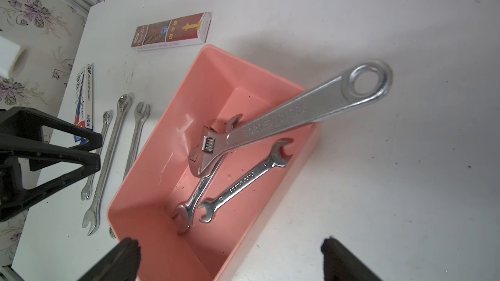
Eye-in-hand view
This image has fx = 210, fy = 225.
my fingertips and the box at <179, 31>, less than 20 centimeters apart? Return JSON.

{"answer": false}

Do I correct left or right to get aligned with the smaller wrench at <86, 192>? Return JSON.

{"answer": "left"}

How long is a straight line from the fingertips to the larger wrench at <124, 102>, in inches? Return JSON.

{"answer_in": 15.8}

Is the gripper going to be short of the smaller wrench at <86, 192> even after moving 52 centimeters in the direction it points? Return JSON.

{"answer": false}

